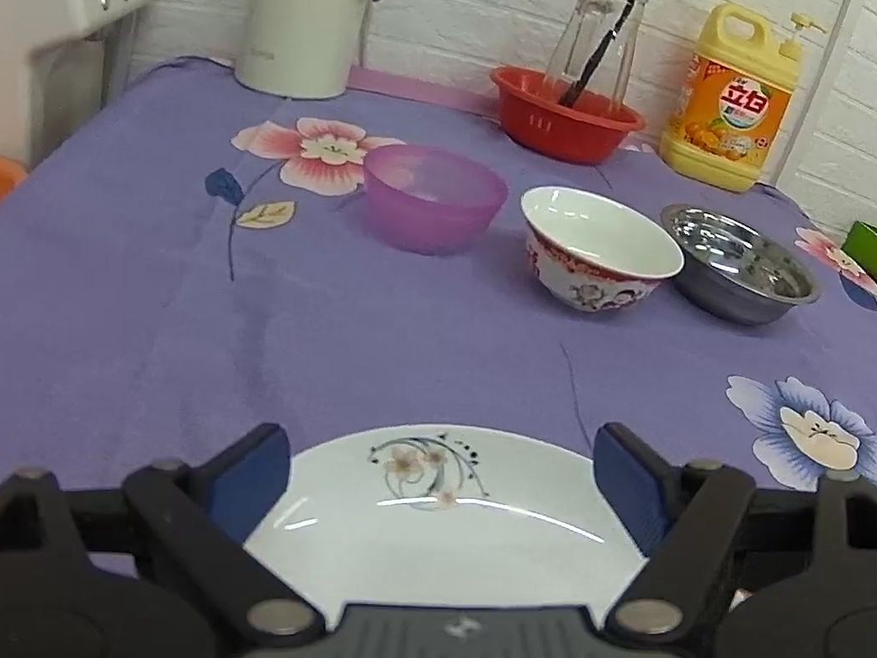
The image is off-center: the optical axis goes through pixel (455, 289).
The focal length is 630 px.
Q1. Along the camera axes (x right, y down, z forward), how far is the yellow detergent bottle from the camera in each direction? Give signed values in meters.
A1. (0.320, -0.191, 0.734)

